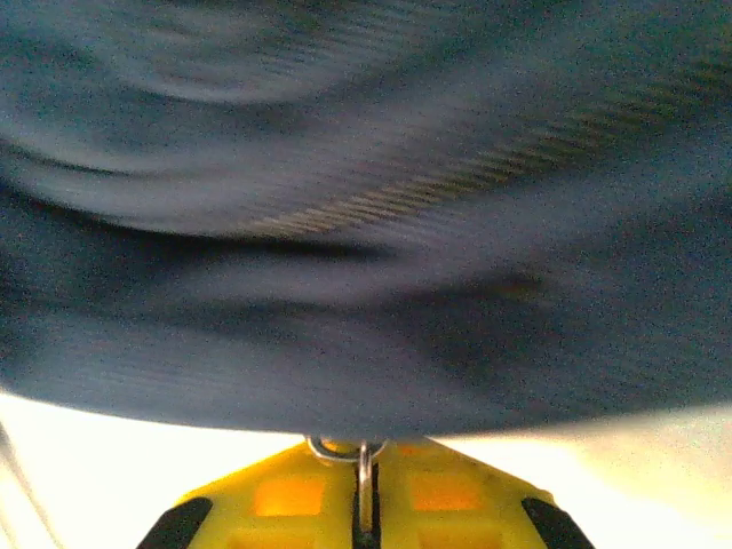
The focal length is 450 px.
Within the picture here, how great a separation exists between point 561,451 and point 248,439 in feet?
0.367

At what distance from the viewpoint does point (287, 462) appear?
7.4 cm

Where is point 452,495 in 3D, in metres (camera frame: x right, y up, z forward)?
(0.014, -0.034, 0.071)

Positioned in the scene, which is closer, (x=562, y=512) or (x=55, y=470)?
(x=562, y=512)

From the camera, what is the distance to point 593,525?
12.3cm

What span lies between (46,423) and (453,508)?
0.801 feet

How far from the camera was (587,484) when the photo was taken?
0.124 meters

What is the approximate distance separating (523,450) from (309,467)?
83 mm

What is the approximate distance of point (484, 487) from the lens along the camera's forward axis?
66 millimetres

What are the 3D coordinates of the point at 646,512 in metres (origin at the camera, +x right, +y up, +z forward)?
(0.074, -0.062, 0.118)

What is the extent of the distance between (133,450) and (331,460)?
0.168 meters

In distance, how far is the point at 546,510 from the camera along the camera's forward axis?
0.197 ft

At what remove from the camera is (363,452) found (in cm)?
7.7

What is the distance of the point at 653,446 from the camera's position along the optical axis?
0.386 feet

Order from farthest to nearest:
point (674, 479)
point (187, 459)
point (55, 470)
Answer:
point (55, 470) > point (187, 459) > point (674, 479)

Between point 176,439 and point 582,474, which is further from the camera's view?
point 176,439

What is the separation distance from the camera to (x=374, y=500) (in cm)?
6.4
